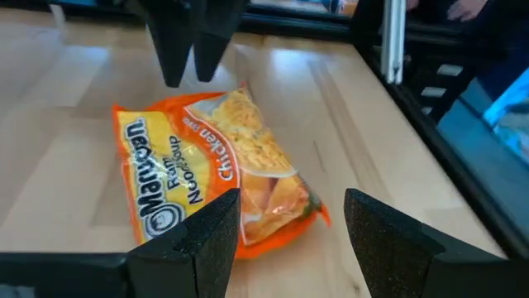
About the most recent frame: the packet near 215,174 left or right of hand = left
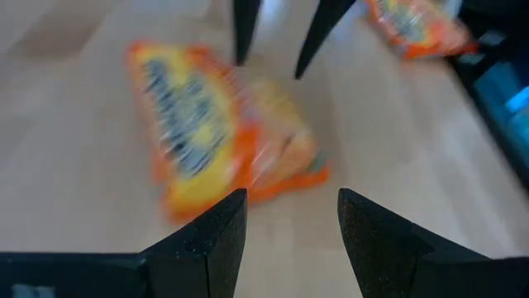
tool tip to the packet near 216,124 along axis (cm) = 8
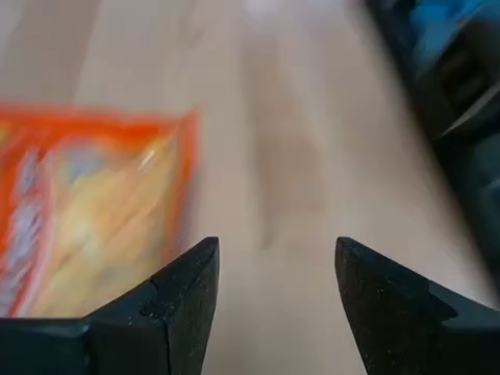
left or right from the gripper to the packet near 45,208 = left
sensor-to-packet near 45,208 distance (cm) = 15
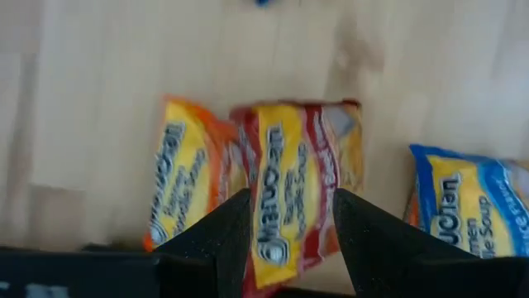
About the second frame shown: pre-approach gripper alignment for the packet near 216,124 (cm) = 4 left, 1 up
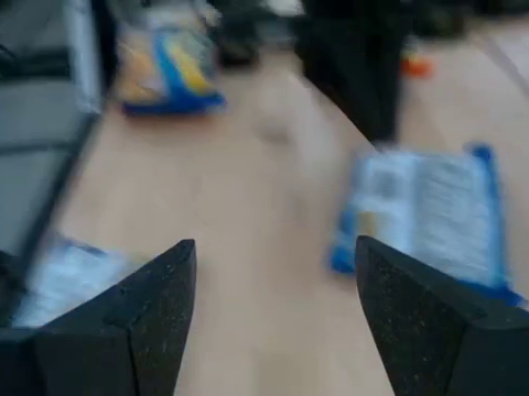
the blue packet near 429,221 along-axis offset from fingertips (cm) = 13
